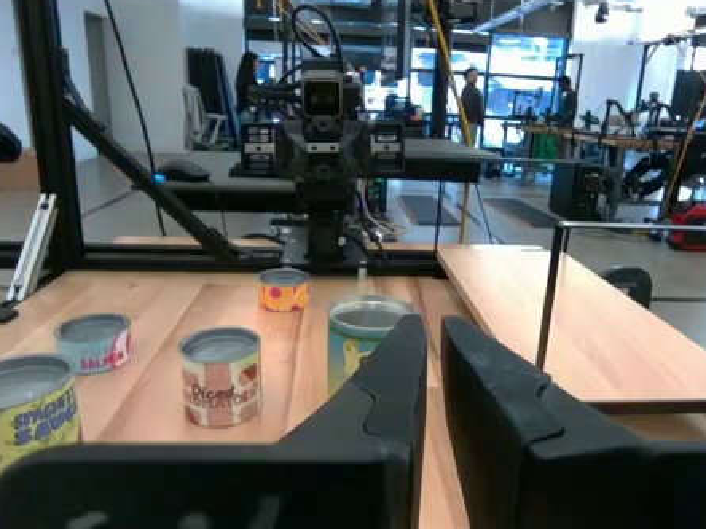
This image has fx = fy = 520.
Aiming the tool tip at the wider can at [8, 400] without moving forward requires 23.4 cm left and 13.3 cm down.
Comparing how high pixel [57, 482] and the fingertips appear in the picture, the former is lower.
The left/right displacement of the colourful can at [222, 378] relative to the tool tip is 14.0 cm left.
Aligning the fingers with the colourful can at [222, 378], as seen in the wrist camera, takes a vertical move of 17.7 cm down.
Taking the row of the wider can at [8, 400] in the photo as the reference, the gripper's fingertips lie above it.
